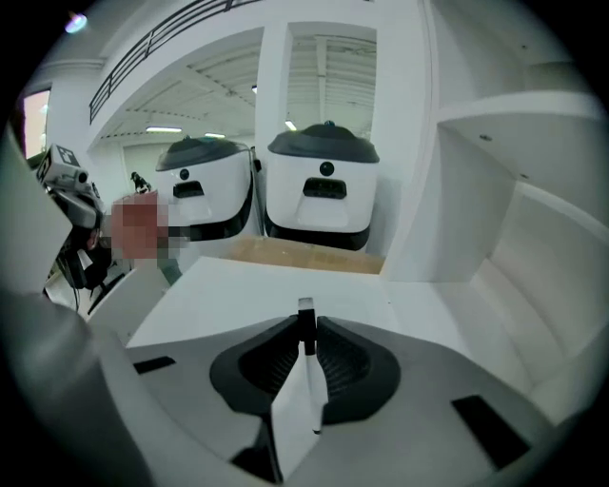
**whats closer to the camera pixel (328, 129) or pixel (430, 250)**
Pixel (430, 250).

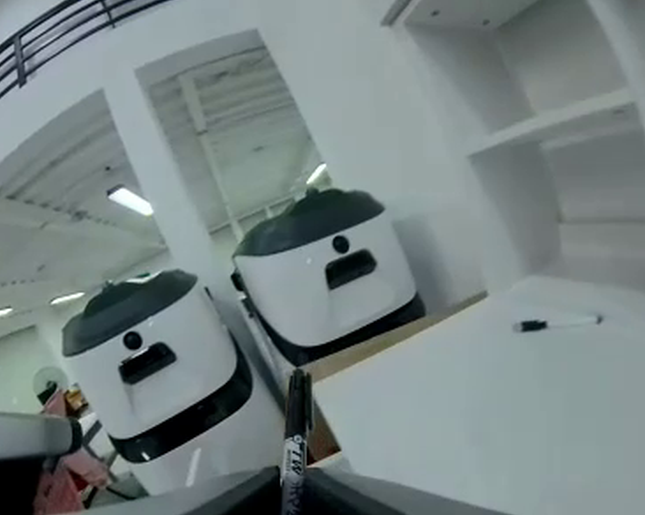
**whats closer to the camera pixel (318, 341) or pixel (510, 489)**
Pixel (510, 489).

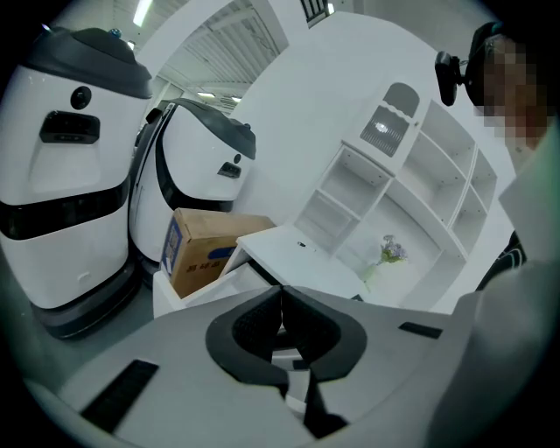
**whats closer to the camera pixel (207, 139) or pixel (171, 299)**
Pixel (171, 299).

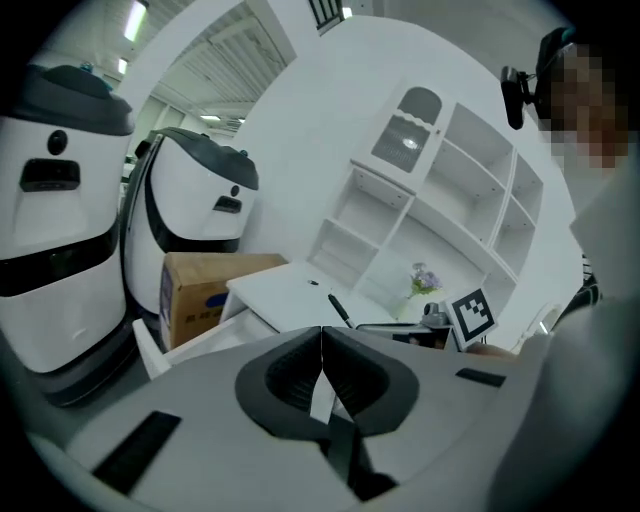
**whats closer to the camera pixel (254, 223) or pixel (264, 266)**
Pixel (264, 266).

